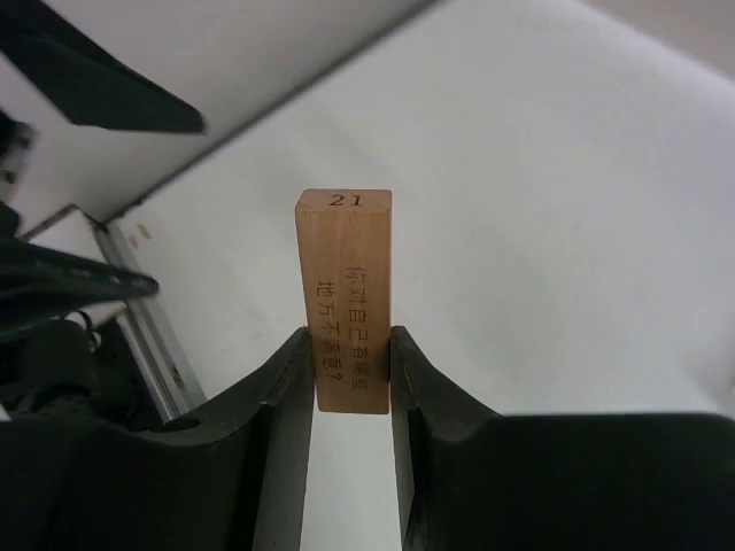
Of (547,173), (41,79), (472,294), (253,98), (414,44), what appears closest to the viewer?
(41,79)

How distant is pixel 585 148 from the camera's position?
0.515 m

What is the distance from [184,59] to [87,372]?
41.4 centimetres

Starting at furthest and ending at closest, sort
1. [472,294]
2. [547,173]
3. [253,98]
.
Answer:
1. [253,98]
2. [547,173]
3. [472,294]

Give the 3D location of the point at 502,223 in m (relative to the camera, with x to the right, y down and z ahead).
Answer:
(0.145, -0.061, 0.496)

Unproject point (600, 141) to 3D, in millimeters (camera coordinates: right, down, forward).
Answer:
(263, -157, 514)

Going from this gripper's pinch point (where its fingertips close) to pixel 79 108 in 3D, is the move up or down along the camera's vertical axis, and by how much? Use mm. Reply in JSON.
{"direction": "up", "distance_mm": 101}

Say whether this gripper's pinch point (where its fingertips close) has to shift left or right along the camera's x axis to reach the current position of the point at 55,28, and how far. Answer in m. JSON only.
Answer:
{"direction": "left", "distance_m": 0.123}

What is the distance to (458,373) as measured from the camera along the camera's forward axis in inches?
17.24

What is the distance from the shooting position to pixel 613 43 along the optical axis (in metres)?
0.569

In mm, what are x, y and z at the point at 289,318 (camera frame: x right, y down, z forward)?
(-87, 44, 498)

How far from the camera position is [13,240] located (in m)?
0.159

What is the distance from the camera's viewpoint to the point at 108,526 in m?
0.036

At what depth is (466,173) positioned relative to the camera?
532mm

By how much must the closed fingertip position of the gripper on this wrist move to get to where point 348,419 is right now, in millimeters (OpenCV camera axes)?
(-15, 117, 290)

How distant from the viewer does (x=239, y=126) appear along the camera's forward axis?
71.1 centimetres

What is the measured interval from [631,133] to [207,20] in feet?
1.741

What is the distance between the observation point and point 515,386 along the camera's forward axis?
0.423 meters

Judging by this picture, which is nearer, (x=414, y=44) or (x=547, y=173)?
(x=547, y=173)

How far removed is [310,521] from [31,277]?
1.099 feet

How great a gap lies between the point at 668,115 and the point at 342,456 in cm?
51.6

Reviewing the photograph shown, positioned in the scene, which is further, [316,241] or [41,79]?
[41,79]

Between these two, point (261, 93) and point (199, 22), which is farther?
point (261, 93)

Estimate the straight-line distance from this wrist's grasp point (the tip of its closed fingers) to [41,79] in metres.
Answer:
0.188

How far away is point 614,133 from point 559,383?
11.81 inches

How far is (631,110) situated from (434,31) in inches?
11.35

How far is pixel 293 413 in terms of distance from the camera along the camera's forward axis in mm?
96
